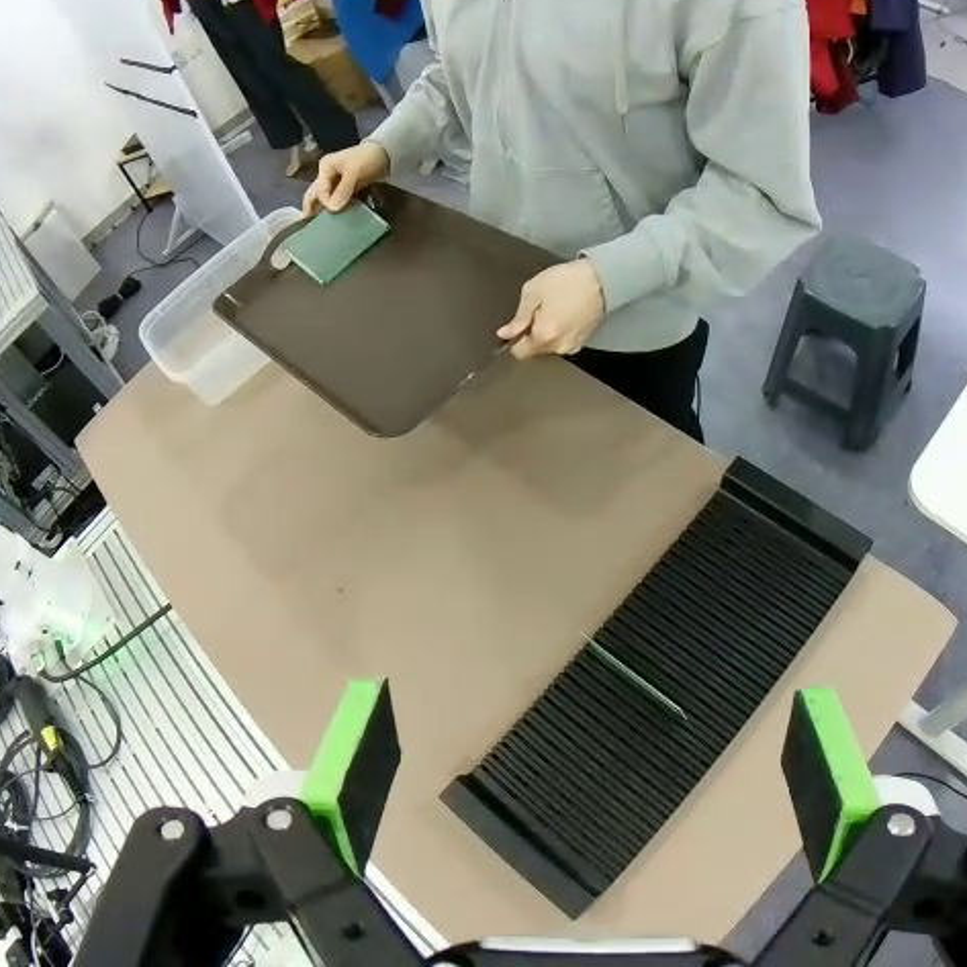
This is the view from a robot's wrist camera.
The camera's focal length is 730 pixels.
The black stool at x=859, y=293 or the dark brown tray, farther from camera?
The black stool
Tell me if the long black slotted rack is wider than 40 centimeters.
No
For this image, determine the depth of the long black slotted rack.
67.8 centimeters
